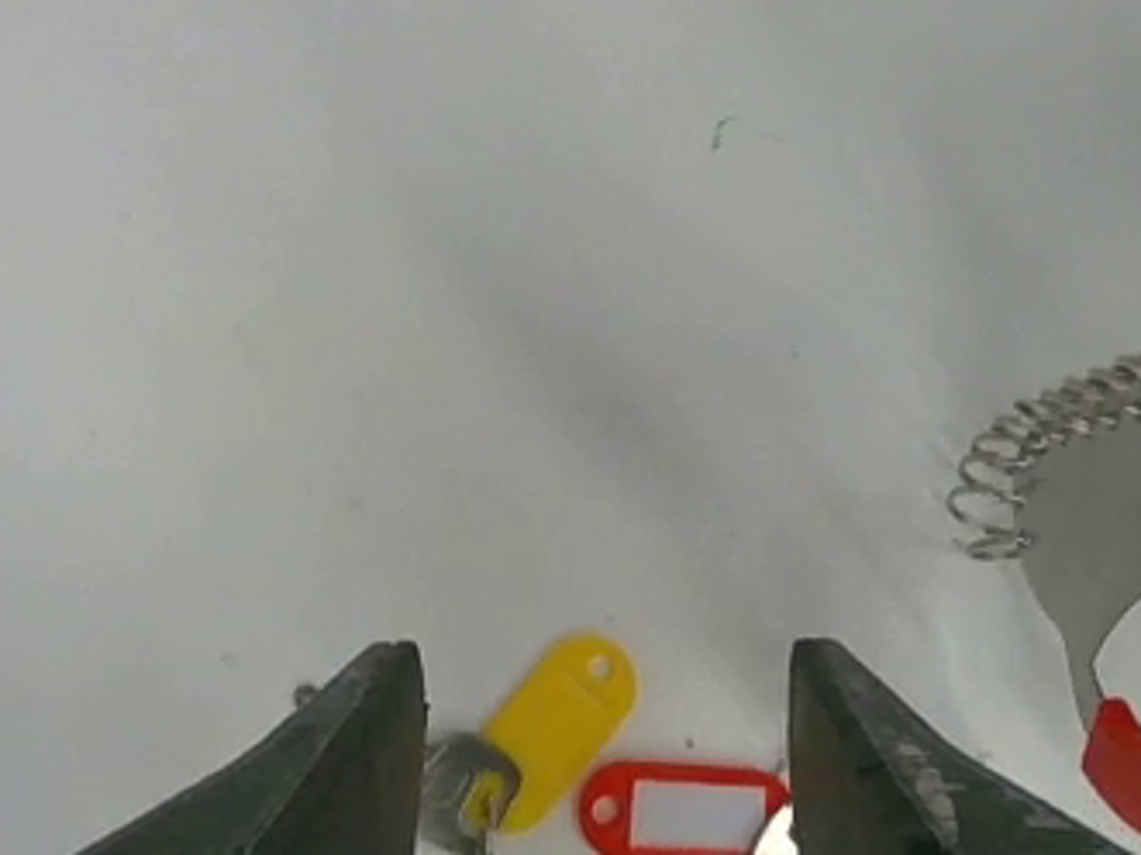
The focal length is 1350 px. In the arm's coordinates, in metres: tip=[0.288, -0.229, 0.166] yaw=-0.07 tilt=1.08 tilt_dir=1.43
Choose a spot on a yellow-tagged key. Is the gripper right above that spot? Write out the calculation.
Yellow-tagged key: at (573, 701)
Going straight down, the gripper lands at: (526, 715)
Error right in the image ≈ 0.011 m
Error up in the image ≈ 0.003 m
Image right, in the arm's axes = (cos(yaw), sin(yaw)) = (cos(-0.07), sin(-0.07)) = (0.998, -0.070)
Image up, in the arm's axes = (-sin(yaw), cos(yaw)) = (0.070, 0.998)
Move = error right * image right + error up * image up = 0.011 * (0.998, -0.070) + 0.003 * (0.070, 0.998) = (0.011, 0.002) m
Target = tip + move = (0.288, -0.229) + (0.011, 0.002) = (0.299, -0.227) m
Distance to move = sqrt(0.011^2 + 0.002^2) = 0.011 m
Lined up (within 0.02 m)? 0.011 < 0.02, so yes
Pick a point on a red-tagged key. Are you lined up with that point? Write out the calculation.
Red-tagged key: at (642, 808)
Going straight down, the gripper lands at: (526, 715)
Error right in the image ≈ 0.025 m
Error up in the image ≈ -0.020 m
Image right, in the arm's axes = (cos(yaw), sin(yaw)) = (cos(-0.07), sin(-0.07)) = (0.998, -0.070)
Image up, in the arm's axes = (-sin(yaw), cos(yaw)) = (0.070, 0.998)
Move = error right * image right + error up * image up = 0.025 * (0.998, -0.070) + (-0.020) * (0.070, 0.998) = (0.024, -0.022) m
Target = tip + move = (0.288, -0.229) + (0.024, -0.022) = (0.312, -0.251) m
Distance to move = sqrt(0.024^2 + (-0.022)^2) = 0.033 m
Lined up (within 0.02 m)? 0.033 >= 0.02, so no
